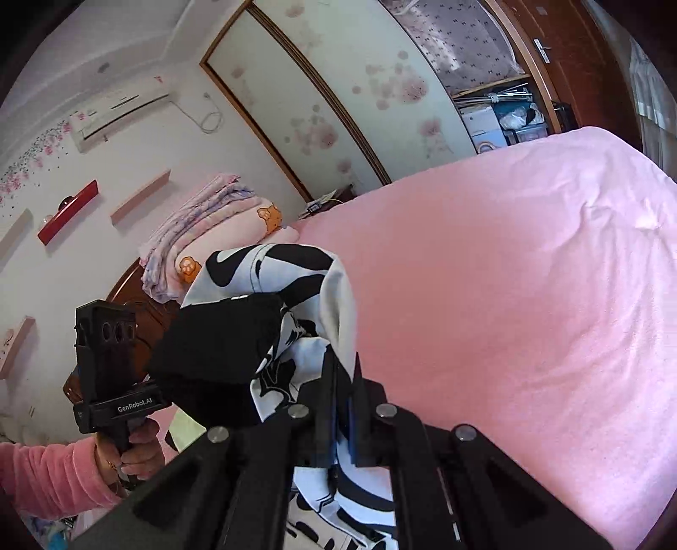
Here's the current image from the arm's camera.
<question>How far apart, point to point, are the spot at pixel x=408, y=128 and the spot at pixel x=125, y=298?
(a) 419.2 cm
(b) 203.7 cm</question>
<answer>b</answer>
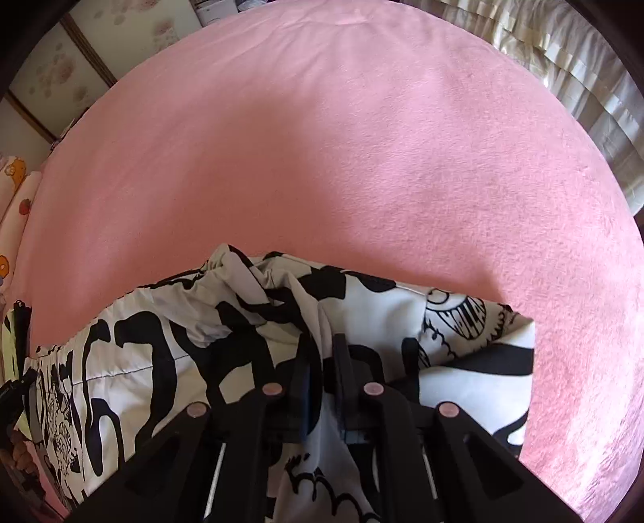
<question>How far apart, point to point, are the spot at pixel x=375, y=88 and the spot at pixel x=421, y=464?
(a) 9.8 cm
(b) 16.2 cm
(c) 26.6 cm</question>
<answer>c</answer>
